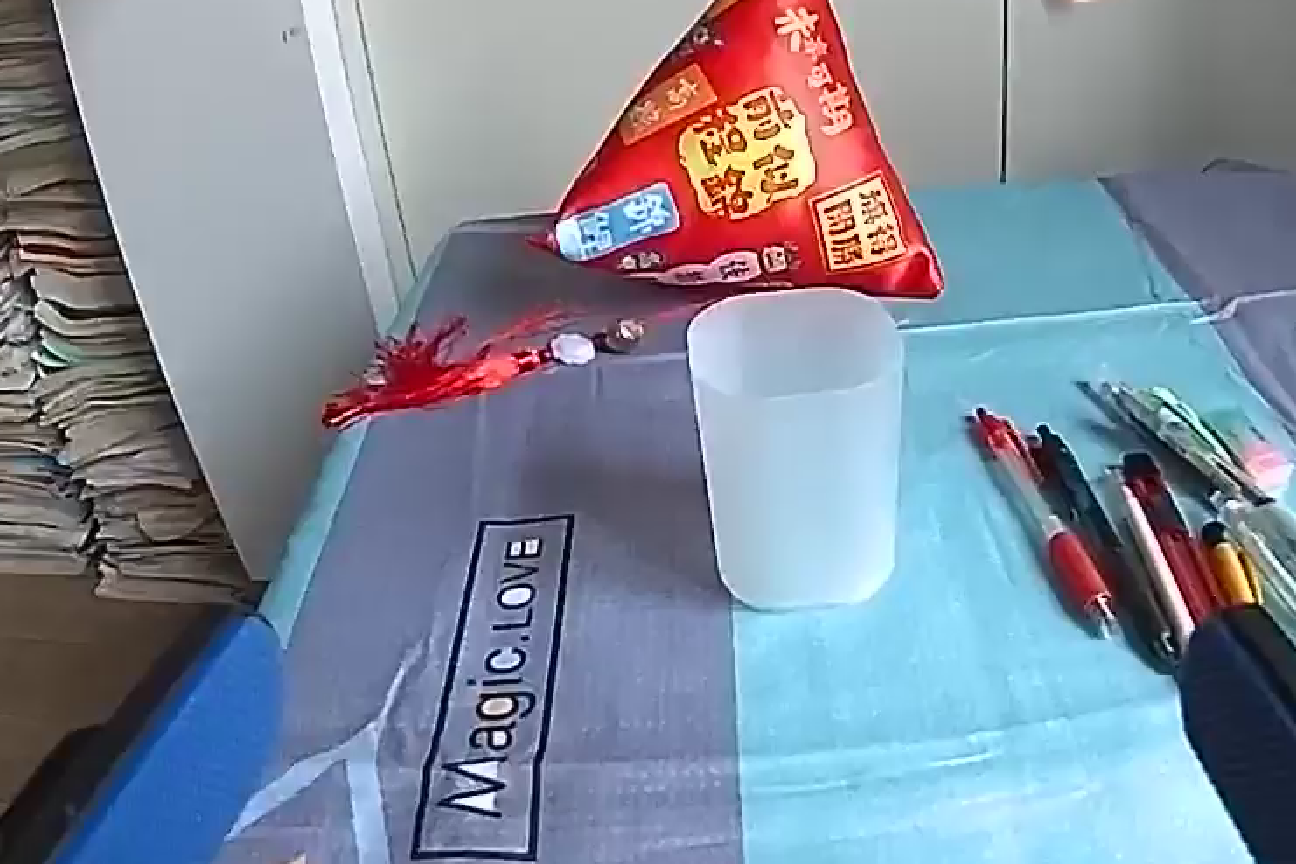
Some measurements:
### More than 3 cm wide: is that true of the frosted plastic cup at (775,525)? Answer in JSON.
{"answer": true}

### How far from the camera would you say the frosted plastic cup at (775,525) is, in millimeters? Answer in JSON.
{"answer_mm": 356}

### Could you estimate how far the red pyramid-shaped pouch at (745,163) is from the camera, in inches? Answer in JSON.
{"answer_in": 20.1}

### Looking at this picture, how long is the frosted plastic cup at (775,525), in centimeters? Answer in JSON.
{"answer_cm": 11.3}

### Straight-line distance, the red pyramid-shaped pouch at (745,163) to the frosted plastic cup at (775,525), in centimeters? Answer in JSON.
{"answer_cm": 21.1}

